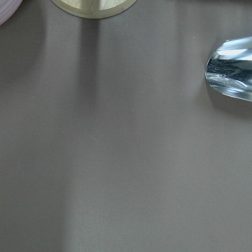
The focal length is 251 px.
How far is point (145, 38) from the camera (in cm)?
33.1
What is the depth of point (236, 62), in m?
0.314
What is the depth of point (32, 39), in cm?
32.3
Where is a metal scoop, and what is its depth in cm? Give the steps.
Position in the image: (250, 74)
Edge pixels: (246, 37), (246, 100)
Apparent size = 100 - 37 = 63 px
Physical size: about 7.9 cm
Depth = focal length * physical size / apparent size = 251 * 7.9 / 63 = 31.5 cm
